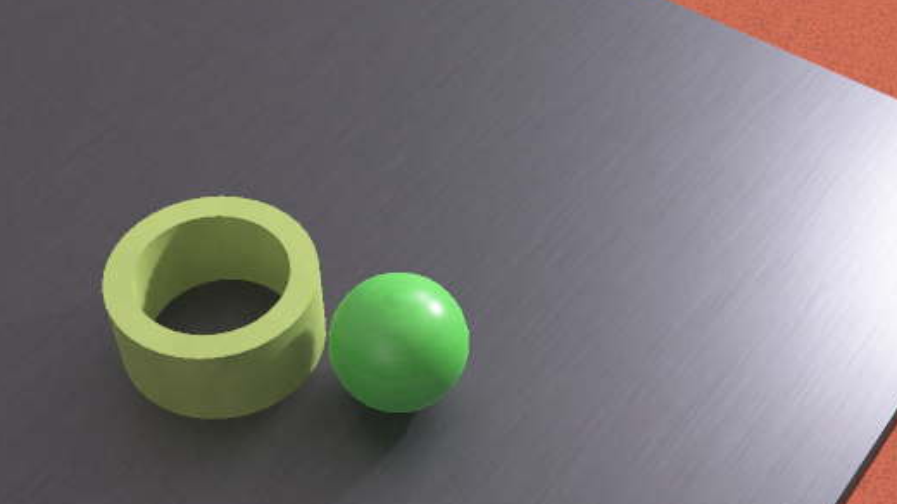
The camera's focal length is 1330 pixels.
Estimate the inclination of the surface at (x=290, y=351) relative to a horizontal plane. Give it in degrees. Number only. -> 90
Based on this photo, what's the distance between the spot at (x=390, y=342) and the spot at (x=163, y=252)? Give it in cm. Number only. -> 14.1
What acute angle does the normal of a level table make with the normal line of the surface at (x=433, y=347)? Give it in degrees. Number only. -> 51
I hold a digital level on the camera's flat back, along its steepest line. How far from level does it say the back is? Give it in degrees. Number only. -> 42
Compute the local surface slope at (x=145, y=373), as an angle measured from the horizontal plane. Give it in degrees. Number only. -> 90
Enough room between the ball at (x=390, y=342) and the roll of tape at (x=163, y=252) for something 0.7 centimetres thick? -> Yes
